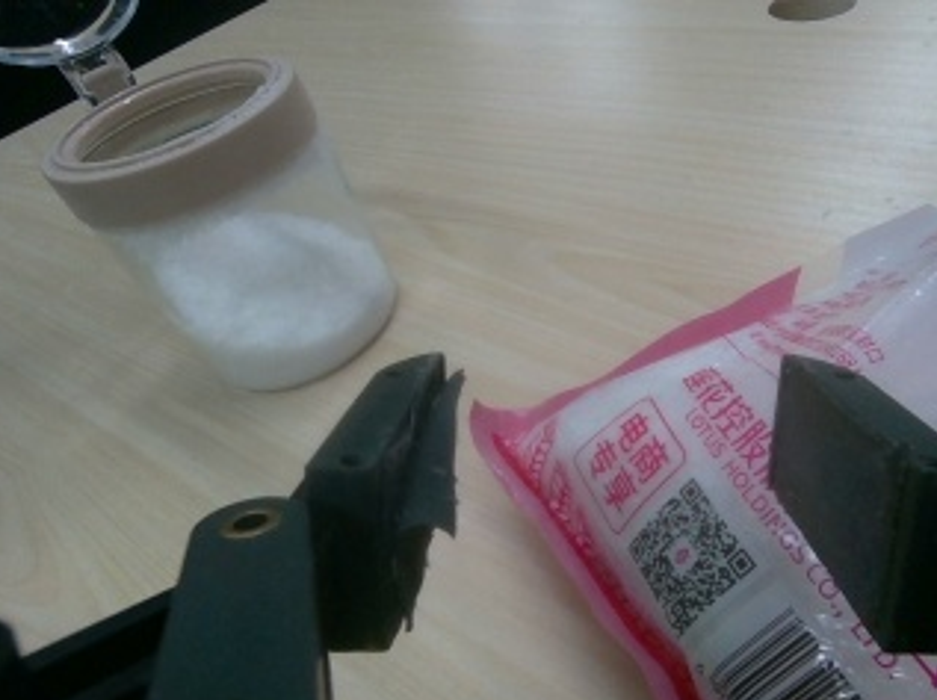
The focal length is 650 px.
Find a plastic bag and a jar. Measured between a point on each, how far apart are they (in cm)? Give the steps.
Plastic bag: pixel (669, 509), depth ~ 12.5 cm
Jar: pixel (193, 169), depth ~ 17.5 cm
Difference in the image plane ~ 14.5 cm
Depth difference = 17.5 - 12.5 = 5.0 cm
Distance = sqrt(difference in the image plane**2 + depth difference**2) = sqrt(14.5**2 + 5.0**2) = 15.3 cm
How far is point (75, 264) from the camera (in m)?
0.341
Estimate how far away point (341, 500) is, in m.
0.066
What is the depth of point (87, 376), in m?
0.269
